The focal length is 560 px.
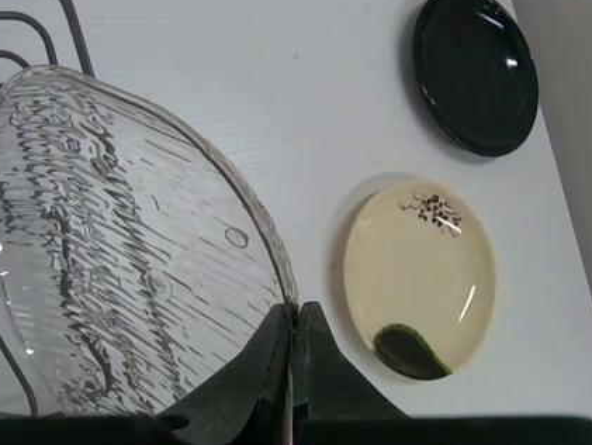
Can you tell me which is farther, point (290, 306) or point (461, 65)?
point (461, 65)

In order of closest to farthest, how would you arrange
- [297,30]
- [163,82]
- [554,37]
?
[163,82] → [297,30] → [554,37]

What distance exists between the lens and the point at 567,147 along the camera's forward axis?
57.8 centimetres

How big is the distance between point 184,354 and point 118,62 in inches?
8.98

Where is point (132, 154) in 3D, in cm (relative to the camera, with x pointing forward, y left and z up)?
(16.6, 4.8, 2.0)

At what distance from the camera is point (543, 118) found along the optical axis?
54.2cm

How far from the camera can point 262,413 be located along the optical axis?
0.255 feet

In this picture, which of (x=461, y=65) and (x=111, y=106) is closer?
(x=111, y=106)

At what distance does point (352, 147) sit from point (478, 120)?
5.23 inches

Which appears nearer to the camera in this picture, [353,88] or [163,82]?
[163,82]

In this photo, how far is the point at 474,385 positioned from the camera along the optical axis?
449 mm

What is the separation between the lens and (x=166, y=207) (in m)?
0.167

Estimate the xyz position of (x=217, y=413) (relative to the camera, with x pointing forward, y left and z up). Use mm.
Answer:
(77, 11, -27)

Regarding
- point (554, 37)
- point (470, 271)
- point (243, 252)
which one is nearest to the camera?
point (243, 252)

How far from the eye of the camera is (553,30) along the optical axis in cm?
56.3

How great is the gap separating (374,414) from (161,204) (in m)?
0.110

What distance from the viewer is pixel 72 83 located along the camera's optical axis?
6.53 inches

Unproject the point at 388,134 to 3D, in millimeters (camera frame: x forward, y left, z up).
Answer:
(441, -74, 69)

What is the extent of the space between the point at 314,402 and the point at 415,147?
15.49 inches

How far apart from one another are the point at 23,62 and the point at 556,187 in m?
0.468

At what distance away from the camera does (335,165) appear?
412 millimetres

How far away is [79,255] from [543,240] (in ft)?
1.485

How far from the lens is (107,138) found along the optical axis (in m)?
0.167
